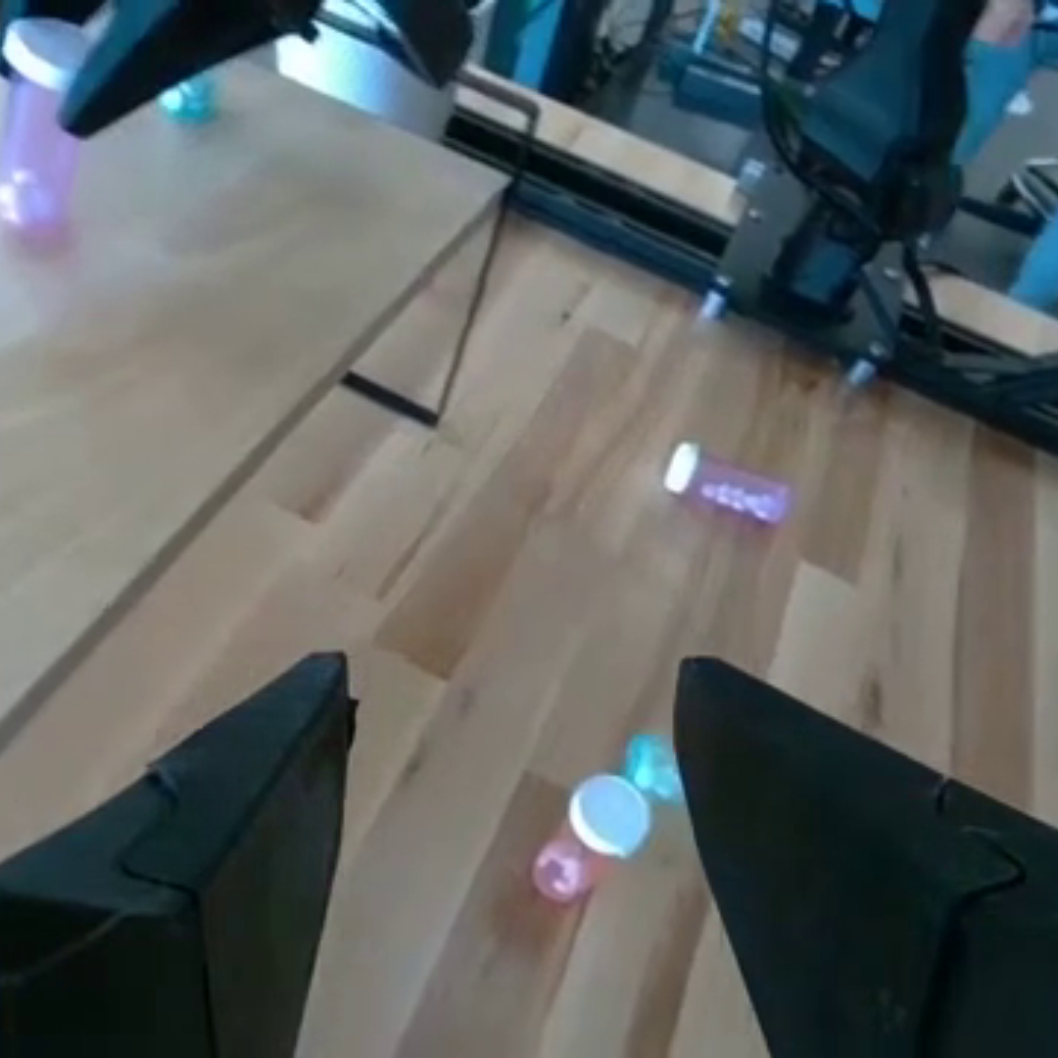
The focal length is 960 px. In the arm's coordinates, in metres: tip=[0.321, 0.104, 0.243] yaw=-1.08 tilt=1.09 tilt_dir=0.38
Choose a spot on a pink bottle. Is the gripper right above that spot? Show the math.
Pink bottle: pixel (30, 142)
Going straight down, the gripper lands: below the image
Offset right in the image: about -0.132 m
Offset up in the image: about 0.239 m
Image right, in the arm's axes = (cos(yaw), sin(yaw)) = (cos(-1.08), sin(-1.08)) = (0.471, -0.882)
Image up, in the arm's axes = (-sin(yaw), cos(yaw)) = (0.882, 0.471)
Move = offset right * image right + offset up * image up = -0.132 * (0.471, -0.882) + 0.239 * (0.882, 0.471) = (0.149, 0.229) m
Target = tip + move = (0.321, 0.104) + (0.149, 0.229) = (0.470, 0.333) m
Length of the move = sqrt(0.149^2 + 0.229^2) = 0.273 m
Lined up (within 0.02 m)? 0.273 >= 0.02, so no
